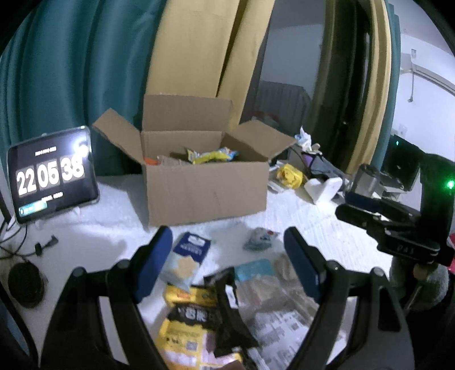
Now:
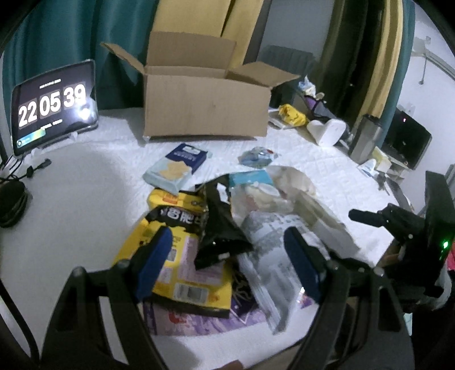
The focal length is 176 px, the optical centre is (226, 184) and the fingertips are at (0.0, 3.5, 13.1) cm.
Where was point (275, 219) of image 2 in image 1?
[276, 320]
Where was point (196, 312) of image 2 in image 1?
out of view
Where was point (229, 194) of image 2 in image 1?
[236, 293]
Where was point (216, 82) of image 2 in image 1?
[216, 169]
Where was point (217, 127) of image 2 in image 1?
[218, 212]
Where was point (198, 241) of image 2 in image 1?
[214, 336]
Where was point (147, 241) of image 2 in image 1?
[172, 336]
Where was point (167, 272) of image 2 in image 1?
[192, 359]
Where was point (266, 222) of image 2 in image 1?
[268, 323]
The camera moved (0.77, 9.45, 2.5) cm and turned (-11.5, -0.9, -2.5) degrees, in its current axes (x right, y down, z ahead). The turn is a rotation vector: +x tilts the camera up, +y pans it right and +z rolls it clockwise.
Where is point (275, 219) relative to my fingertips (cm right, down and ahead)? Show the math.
In image 1: (276, 320)
Lens distortion: too large to triangulate
Depth: about 15.6 cm
Right of the camera: about 4.6 cm
Down from the camera: about 3.3 cm
From the fingertips = (right, down, depth) - fingertips = (4.6, 3.3, 15.6) - (0.0, 3.5, 13.1) = (4.6, -0.2, 2.5) cm
Between the fingers? no
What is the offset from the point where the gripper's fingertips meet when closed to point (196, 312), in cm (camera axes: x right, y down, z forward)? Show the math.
In image 1: out of view, so can't triangulate
Depth: about 11.6 cm
Right of the camera: about -2.5 cm
Down from the camera: about 10.6 cm
From the fingertips = (right, down, depth) - fingertips = (-2.5, 10.6, 11.6) - (0.0, 3.5, 13.1) = (-2.5, 7.1, -1.5) cm
Between the fingers? no
